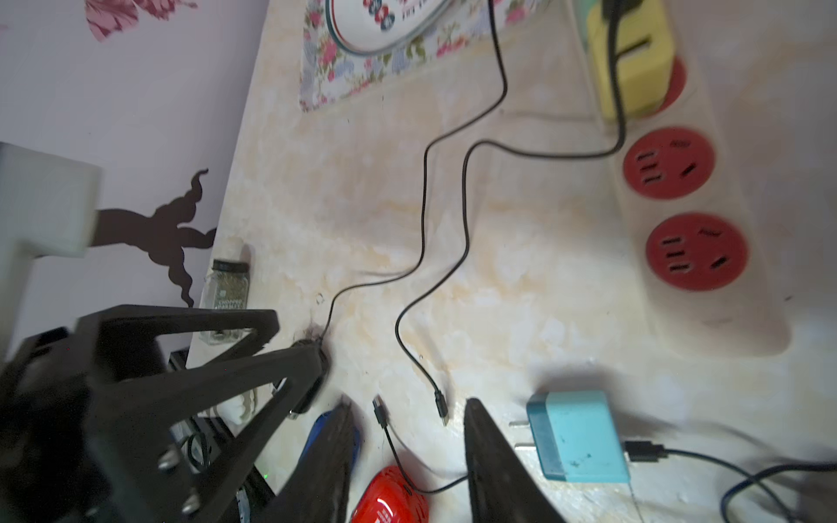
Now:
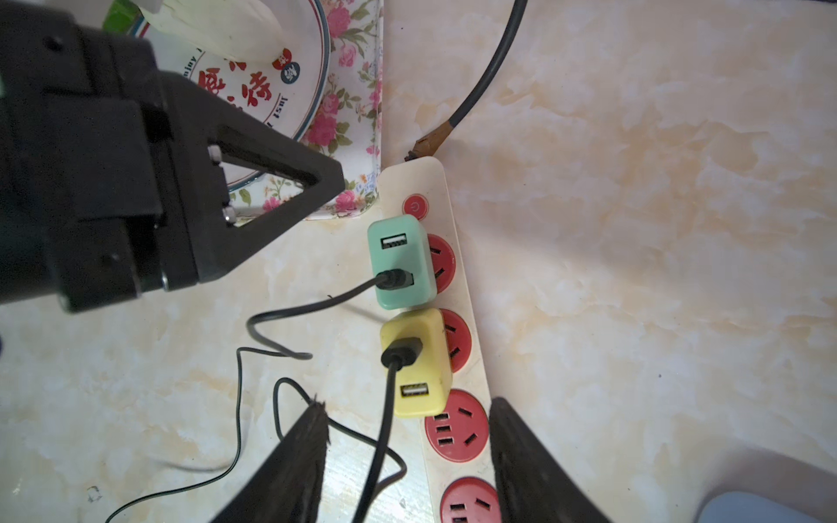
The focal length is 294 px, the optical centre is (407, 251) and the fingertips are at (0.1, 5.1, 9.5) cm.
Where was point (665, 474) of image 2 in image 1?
out of view
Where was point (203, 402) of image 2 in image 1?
[392, 223]
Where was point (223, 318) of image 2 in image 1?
[405, 156]
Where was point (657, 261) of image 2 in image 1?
out of view
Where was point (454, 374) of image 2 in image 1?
[663, 112]
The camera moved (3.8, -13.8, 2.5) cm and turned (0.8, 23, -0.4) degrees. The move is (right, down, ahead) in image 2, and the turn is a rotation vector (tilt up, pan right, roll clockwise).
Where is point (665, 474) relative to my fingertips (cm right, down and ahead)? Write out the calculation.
Match in image 1: out of view, so can't triangulate
Depth by eye ≈ 17.8 cm
Right of the camera ≈ 15.7 cm
Down from the camera ≈ 12.6 cm
Offset = (right, down, depth) - fingertips = (15.7, 12.6, 17.8) - (0.1, 5.1, 9.5) = (15.6, 7.5, 8.3) cm
Would the fingertips close on that exact spot? no
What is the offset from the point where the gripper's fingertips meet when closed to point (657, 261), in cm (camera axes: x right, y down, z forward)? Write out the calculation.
Match in image 1: out of view, so can't triangulate
Depth by eye ≈ 19.3 cm
Right of the camera = (x - centre x) × depth / focal length = (657 - 407) × 19.3 / 294 = 16.4 cm
Down from the camera = (y - centre y) × depth / focal length = (261 - 251) × 19.3 / 294 = 0.7 cm
Offset = (right, down, depth) - fingertips = (16.4, 0.7, 19.3) - (0.1, 5.1, 9.5) = (16.3, -4.4, 9.8) cm
Would the fingertips close on that exact spot? no
